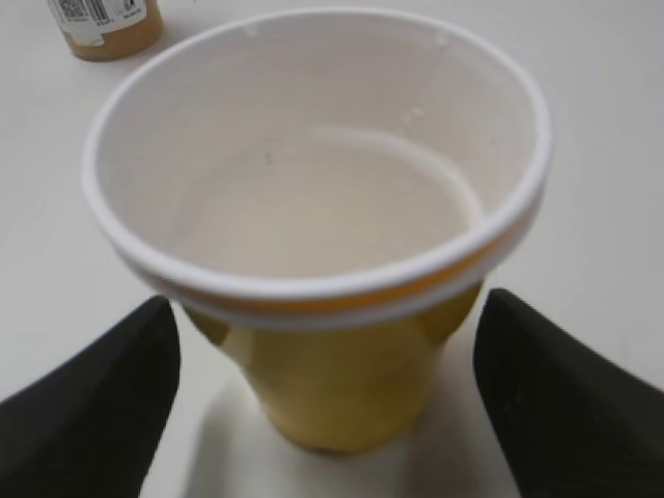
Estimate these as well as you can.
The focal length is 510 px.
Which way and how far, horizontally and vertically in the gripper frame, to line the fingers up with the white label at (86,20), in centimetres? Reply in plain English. The alignment correction needed for the white label at (86,20) in the gripper's own frame is 11.3 cm to the left and 6.3 cm up.
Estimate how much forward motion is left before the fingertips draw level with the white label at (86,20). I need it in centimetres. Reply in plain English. In the pointing direction, the distance still to close between the jaws and the white label at (86,20) is 16.9 cm.
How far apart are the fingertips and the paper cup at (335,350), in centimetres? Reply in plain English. The straight-line distance between the gripper tips and the paper cup at (335,350) is 5.1 cm.
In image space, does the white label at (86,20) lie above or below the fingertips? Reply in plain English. In the 2D image, the white label at (86,20) is above the fingertips.
